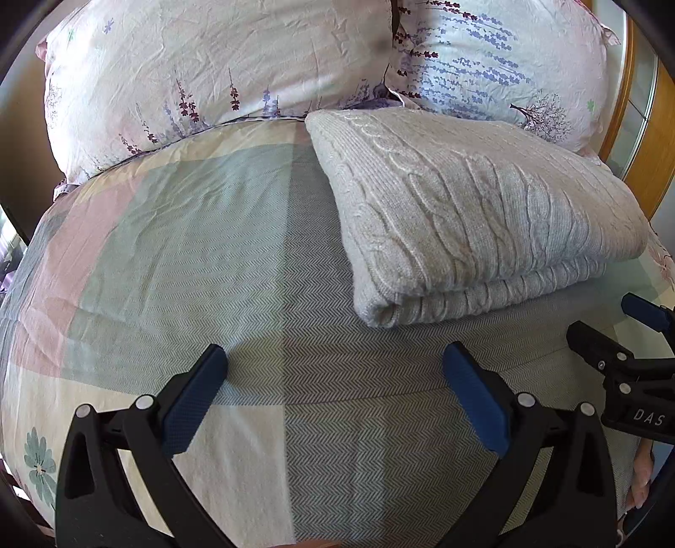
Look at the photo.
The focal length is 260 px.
Query: I'm wondering how far the surface at (402, 277) is from the bed seen at (211, 253).
Result: I get 10.8 cm.
Query: Please estimate how far the surface at (222, 484) lies from the surface at (249, 373).
Result: Around 5.1 cm.
Query: Give the 3D distance separating the surface at (186, 294) and the surface at (450, 322).
Result: It comes to 13.3 cm.
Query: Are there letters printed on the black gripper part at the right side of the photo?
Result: Yes, the letters DAS are printed on it.
Query: I'm trying to tell which is farther from the camera, the surface at (450, 322) or the bed seen at (211, 253).
Result: The bed seen at (211, 253) is further away.
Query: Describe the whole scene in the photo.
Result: A folded cable-knit item lies on a patchwork-patterned sheet in grey, beige and pink tones. Behind it are pale pillows with a floral print, and something with a wooden frame stands in the background at the right. Black gripper parts with dark blue pads reach in from the bottom and right edges.
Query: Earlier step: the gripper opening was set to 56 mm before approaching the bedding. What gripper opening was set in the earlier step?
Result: 56 mm
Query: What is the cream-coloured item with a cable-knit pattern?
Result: It is a folded piece of knitwear, such as a sweater or a knitted blanket.
